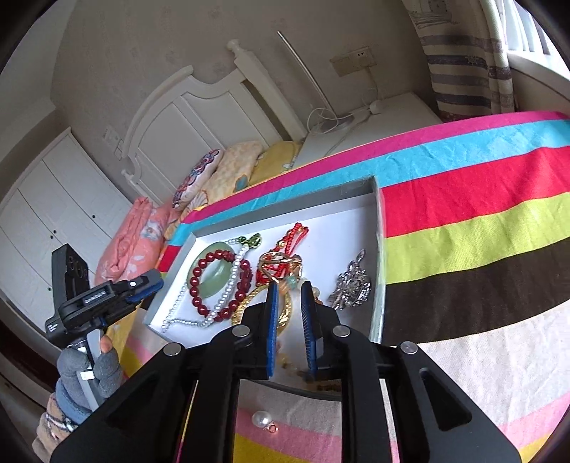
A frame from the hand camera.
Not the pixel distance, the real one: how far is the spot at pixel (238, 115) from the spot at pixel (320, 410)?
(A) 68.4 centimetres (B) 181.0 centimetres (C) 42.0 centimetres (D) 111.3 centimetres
D

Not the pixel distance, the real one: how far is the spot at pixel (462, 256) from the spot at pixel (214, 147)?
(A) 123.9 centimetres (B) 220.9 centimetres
A

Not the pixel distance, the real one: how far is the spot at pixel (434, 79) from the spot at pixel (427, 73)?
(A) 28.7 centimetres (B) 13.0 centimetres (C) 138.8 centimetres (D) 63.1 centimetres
A

